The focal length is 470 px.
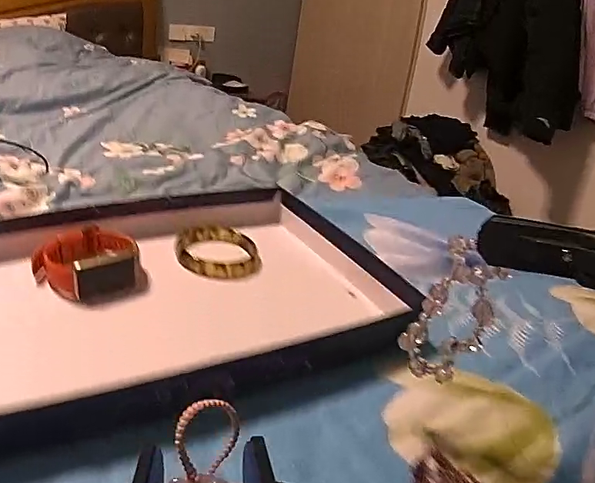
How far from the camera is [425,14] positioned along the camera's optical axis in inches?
75.07

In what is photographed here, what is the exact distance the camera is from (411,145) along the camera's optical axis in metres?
1.758

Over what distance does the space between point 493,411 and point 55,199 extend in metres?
0.598

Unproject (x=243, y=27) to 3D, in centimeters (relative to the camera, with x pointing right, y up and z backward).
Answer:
(-24.4, 121.8, -247.3)

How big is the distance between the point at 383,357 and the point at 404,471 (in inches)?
3.44

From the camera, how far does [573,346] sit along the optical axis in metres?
0.356

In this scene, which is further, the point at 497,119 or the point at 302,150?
the point at 497,119

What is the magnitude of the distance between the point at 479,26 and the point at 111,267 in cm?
166.2

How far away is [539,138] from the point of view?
51.78 inches

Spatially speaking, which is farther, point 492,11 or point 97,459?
point 492,11

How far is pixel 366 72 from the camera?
7.444 ft

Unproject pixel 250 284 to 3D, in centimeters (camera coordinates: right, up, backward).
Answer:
(-3.3, -3.0, -33.0)

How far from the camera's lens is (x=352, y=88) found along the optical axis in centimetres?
237.1

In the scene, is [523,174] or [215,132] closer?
[215,132]

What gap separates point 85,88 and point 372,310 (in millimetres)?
1159

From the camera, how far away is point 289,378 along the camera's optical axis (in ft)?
0.815

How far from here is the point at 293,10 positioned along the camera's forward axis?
2575 mm

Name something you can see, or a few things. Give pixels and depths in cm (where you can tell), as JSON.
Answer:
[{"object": "clear bead bracelet", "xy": [452, 312]}, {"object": "orange-strapped watch", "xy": [87, 271], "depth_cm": 26.7}, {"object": "yellow-green bangle", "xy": [218, 252]}, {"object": "dark tray", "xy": [43, 427], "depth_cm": 16.7}]
